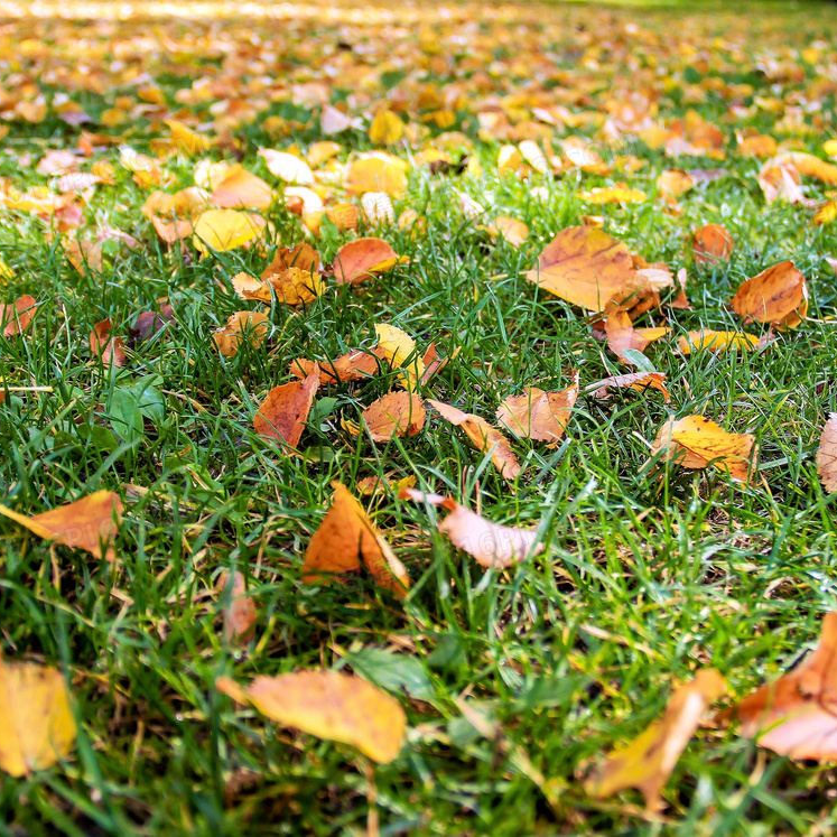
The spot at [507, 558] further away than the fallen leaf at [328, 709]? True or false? true
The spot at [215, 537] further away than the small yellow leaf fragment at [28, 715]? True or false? true
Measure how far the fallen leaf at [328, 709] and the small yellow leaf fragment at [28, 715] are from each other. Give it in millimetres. Around 101 mm, point to point.
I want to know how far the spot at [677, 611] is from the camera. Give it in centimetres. About 40.2 cm.
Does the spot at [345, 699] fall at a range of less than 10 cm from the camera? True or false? false
